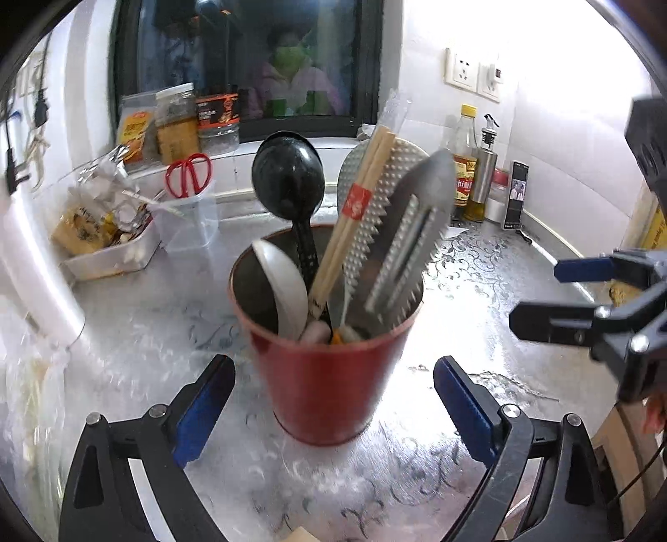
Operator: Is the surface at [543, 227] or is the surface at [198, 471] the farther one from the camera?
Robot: the surface at [543, 227]
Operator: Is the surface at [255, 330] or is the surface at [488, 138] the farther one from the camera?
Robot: the surface at [488, 138]
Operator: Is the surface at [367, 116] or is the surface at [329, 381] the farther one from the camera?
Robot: the surface at [367, 116]
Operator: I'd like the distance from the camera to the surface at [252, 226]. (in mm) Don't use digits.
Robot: four hundred twenty millimetres
